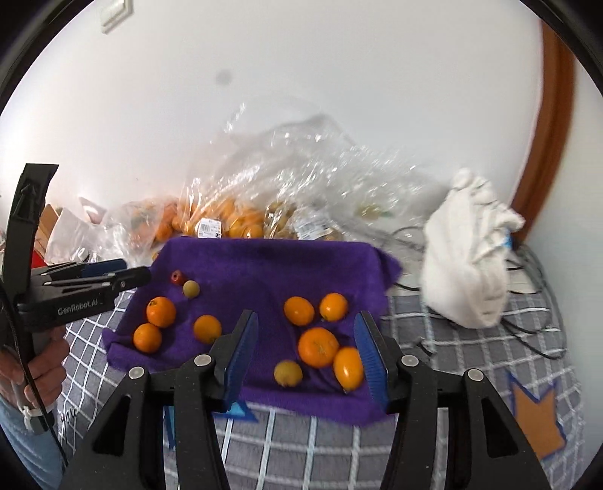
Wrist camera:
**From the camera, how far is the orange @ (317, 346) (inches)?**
8.6 in, roughly.

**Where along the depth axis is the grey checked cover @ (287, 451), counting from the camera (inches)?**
It's about 6.6 in away.

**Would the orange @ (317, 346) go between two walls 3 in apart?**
yep

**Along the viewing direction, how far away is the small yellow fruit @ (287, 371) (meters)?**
Estimated at 0.207 m.

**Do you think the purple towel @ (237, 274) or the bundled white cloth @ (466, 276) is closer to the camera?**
The bundled white cloth is in front.

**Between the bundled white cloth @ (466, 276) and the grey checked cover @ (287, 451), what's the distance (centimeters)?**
approx 26.5 cm

